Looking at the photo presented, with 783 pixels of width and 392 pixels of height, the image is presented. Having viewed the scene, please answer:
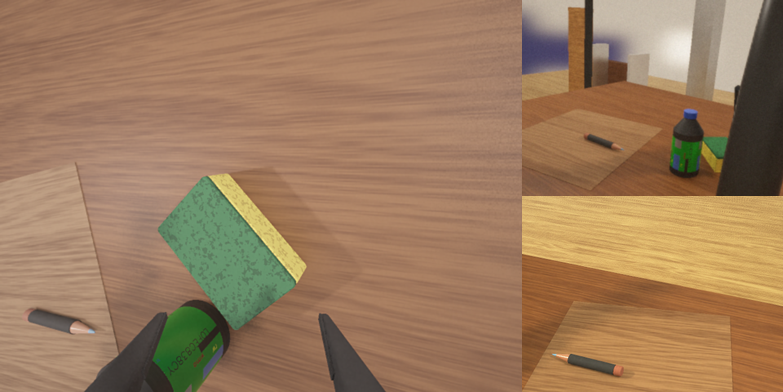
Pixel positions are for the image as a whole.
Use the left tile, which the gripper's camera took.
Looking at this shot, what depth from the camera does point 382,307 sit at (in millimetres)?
232

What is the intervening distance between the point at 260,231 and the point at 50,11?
0.354 meters

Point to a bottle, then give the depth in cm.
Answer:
(187, 348), 23.9 cm

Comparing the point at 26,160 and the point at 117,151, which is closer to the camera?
the point at 117,151

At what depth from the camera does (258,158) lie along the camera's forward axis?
0.254 metres

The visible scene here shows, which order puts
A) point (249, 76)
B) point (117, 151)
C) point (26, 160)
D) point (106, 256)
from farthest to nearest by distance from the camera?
point (26, 160) > point (106, 256) > point (117, 151) > point (249, 76)

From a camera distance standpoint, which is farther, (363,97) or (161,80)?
(161,80)

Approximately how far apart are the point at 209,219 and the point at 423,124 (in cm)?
17.8

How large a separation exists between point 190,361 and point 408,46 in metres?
0.298

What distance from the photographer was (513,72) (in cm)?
18.1

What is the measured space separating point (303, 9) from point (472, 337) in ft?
0.928

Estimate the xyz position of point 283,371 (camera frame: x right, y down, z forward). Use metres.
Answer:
(0.022, 0.172, 0.275)

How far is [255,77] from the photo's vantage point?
0.245m

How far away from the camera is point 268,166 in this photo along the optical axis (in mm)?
251

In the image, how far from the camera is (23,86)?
0.360m

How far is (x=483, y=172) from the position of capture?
0.194 metres

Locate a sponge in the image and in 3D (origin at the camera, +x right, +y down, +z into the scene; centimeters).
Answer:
(231, 249), at (-2.4, 4.4, 23.0)

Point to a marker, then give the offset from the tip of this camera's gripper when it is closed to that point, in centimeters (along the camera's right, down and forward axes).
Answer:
(55, 322), offset (-26.4, 10.6, 22.8)

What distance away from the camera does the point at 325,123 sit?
0.749 ft

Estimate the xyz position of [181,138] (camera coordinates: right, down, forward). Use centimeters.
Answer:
(-8.0, -5.8, 28.2)
